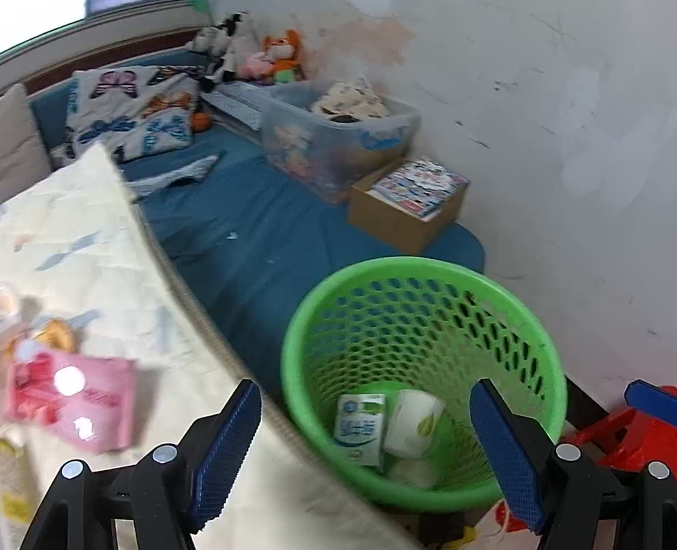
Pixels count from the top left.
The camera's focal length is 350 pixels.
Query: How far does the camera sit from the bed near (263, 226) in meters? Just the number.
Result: 0.847
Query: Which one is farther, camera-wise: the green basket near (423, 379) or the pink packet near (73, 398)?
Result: green basket
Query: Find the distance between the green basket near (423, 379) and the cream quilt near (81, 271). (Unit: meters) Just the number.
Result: 0.468
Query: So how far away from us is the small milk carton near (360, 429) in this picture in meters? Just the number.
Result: 0.426
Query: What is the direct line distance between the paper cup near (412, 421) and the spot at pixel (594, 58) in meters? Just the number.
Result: 0.796
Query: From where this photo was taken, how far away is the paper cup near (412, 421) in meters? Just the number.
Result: 0.405
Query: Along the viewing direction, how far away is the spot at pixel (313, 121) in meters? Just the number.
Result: 0.788
